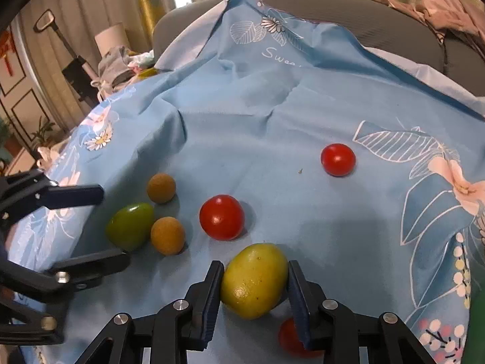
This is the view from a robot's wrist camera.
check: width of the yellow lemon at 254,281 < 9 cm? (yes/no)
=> yes
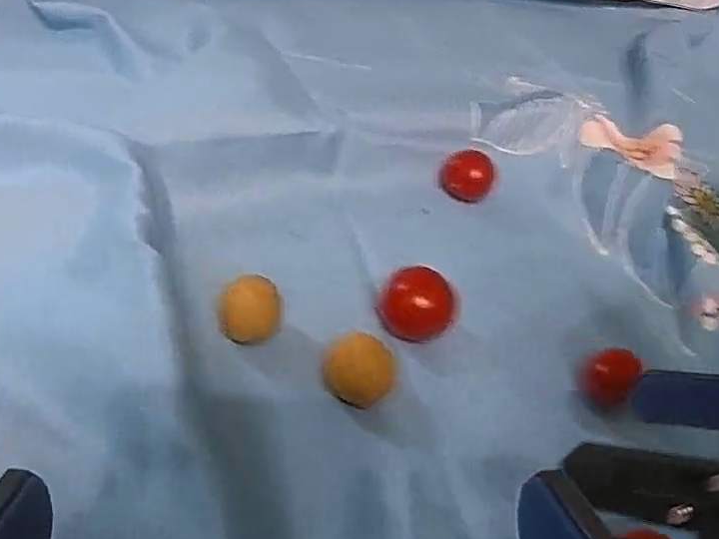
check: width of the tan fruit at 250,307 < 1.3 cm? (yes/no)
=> no
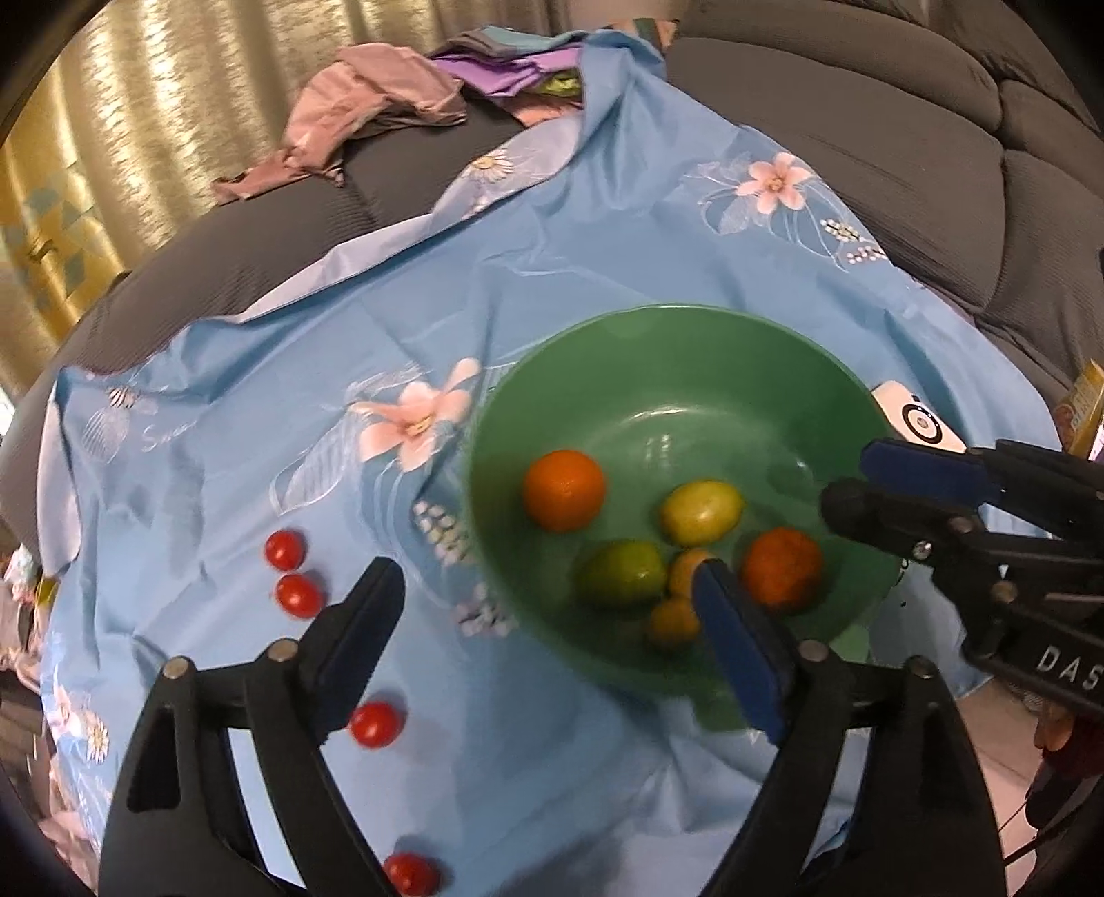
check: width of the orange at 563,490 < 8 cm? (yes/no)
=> yes
